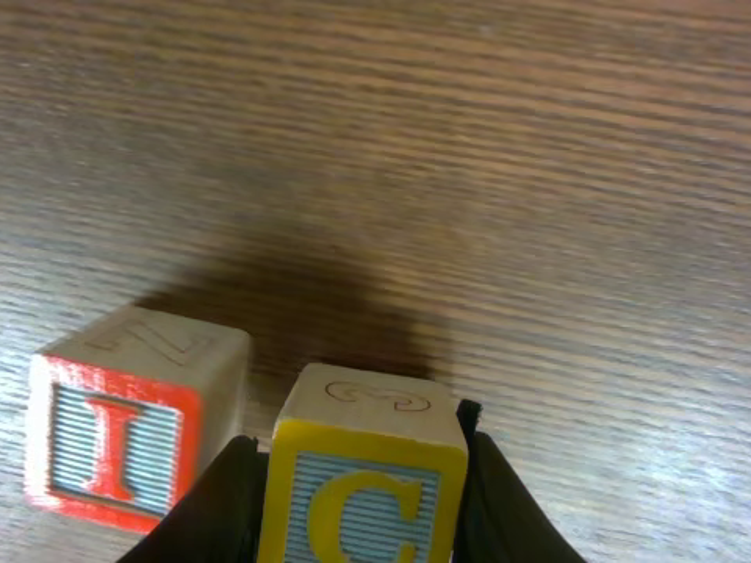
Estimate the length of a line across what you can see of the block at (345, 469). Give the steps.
Real size ≈ 2.9 cm
Opposite edges: (269, 461), (463, 483)
Size in the image = √((463 - 269)² + (483 - 461)²) = 195 px
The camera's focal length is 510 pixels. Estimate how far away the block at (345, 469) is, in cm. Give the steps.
Depth = focal length · real size / size in the image = 510 · 2.9 / 195 = 7.6 cm
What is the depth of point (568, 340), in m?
0.10
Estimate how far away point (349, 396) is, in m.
0.09
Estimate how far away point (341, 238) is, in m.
0.10
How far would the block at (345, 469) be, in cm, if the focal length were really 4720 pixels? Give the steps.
Depth = focal length · real size / size in the image = 4720 · 2.9 / 195 = 70.2 cm
